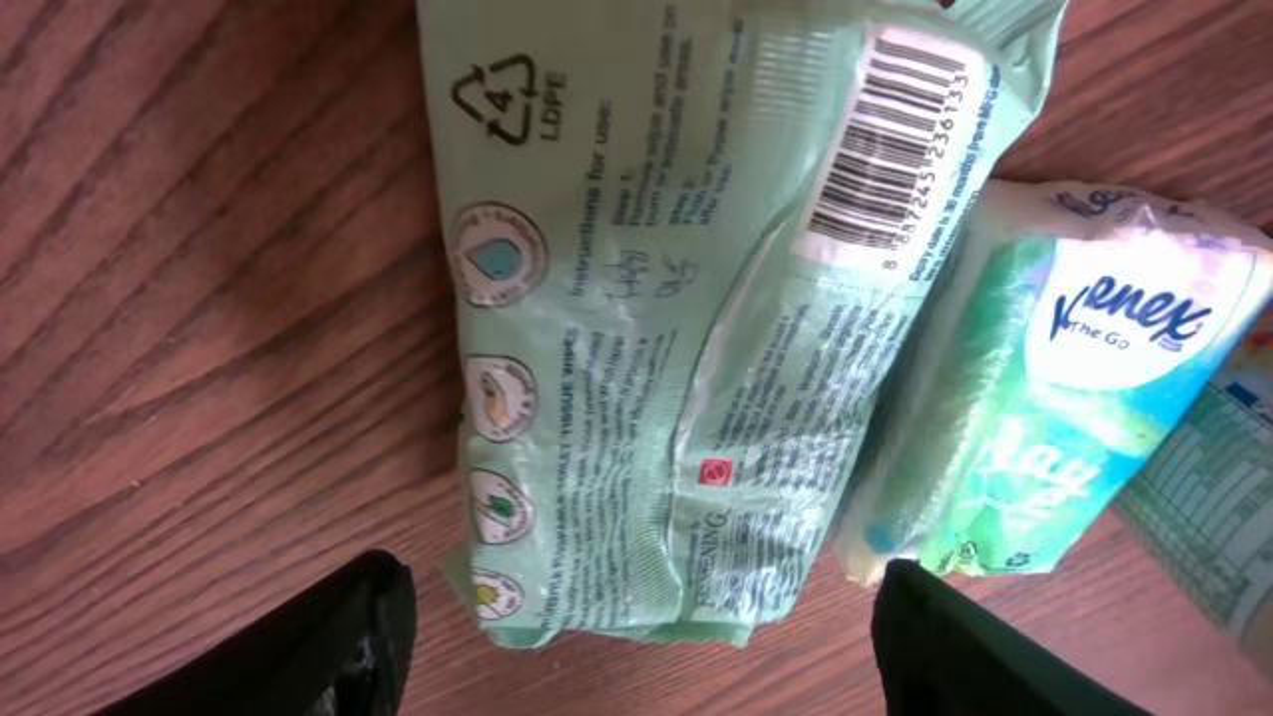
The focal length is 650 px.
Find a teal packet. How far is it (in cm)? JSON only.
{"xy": [1102, 289], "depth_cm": 9.1}
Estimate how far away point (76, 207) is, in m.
0.10
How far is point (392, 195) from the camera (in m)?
0.10
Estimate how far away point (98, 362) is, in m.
0.11
